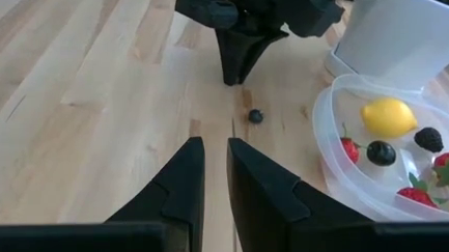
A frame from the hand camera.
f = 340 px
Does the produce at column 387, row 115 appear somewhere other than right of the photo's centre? no
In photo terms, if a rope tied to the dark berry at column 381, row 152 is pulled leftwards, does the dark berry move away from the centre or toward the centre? toward the centre
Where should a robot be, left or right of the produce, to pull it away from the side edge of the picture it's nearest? left
